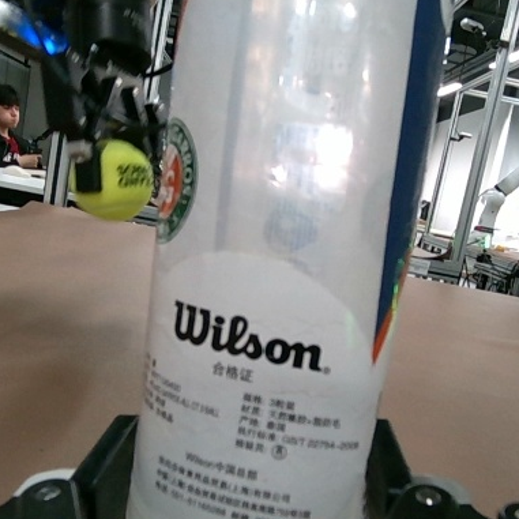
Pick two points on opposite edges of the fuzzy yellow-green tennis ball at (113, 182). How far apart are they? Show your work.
Physical span ≈ 6.1 cm
Edges: (83, 208), (145, 156)
Span in pixels = √((145 - 83)² + (208 - 156)²) = 81 px
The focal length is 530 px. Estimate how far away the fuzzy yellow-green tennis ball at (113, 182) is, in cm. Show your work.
Distance from the camera = focal length × physical span / span in pixels = 530 × 6.1 / 81 = 39.9 cm
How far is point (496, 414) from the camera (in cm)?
43.0
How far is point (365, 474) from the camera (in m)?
0.133
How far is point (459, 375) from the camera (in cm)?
52.1
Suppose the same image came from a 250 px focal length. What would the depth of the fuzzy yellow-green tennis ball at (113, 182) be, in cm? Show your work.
Distance from the camera = focal length × physical span / span in pixels = 250 × 6.1 / 81 = 18.8 cm
